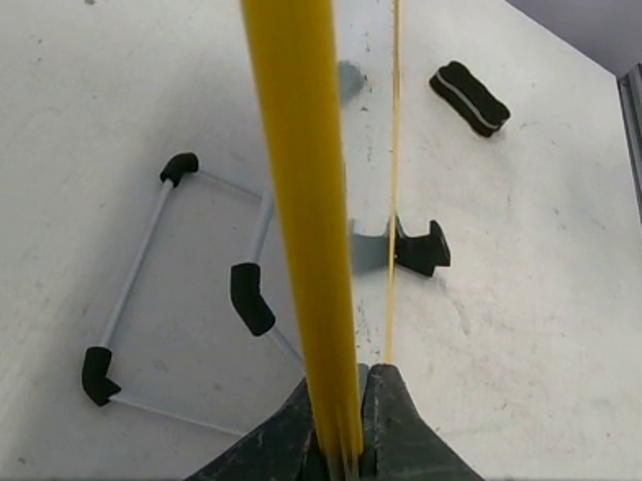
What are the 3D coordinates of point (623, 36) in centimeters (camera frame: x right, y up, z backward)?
(38.7, 26.1, -81.5)

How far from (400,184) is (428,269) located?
3.15 inches

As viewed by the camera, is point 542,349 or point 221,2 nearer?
point 542,349

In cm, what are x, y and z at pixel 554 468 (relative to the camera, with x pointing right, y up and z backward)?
(13.9, -13.6, -36.1)

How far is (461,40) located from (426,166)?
21.7 cm

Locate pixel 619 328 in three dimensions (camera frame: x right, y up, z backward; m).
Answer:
(0.233, -0.067, -0.477)

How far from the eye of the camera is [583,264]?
0.508 meters

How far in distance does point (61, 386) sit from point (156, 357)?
0.139 ft

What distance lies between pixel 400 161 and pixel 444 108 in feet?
0.339

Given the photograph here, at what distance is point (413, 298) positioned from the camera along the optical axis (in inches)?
15.55

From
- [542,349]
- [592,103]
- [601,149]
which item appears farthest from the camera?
[592,103]

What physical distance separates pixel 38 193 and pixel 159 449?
0.460 ft

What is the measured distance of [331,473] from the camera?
0.314 ft

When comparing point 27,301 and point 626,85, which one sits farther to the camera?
point 626,85

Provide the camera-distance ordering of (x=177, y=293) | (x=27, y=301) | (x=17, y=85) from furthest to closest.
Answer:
1. (x=17, y=85)
2. (x=177, y=293)
3. (x=27, y=301)

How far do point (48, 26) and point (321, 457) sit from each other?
378mm

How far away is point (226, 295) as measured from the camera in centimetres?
33.7

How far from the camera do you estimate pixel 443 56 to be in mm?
604

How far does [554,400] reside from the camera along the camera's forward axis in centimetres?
39.7

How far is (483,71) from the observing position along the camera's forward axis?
62.4 cm

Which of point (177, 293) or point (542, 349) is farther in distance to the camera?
point (542, 349)

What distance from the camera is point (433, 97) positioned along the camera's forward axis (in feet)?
1.812

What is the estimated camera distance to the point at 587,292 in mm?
486
